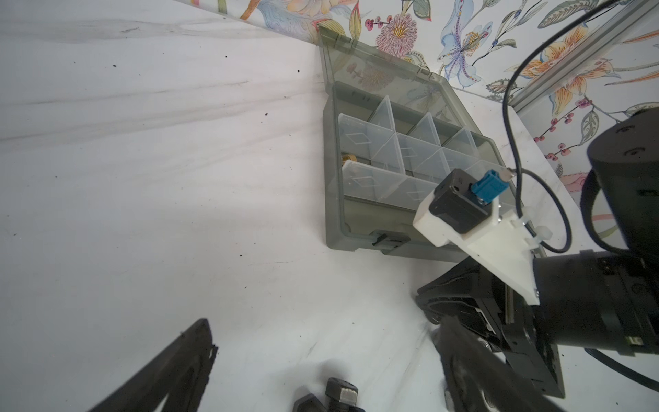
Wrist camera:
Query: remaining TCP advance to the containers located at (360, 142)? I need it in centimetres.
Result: That'd be 21 centimetres.
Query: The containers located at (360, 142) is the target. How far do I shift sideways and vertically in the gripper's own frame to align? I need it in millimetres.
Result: Shift 40 millimetres right and 22 millimetres up.
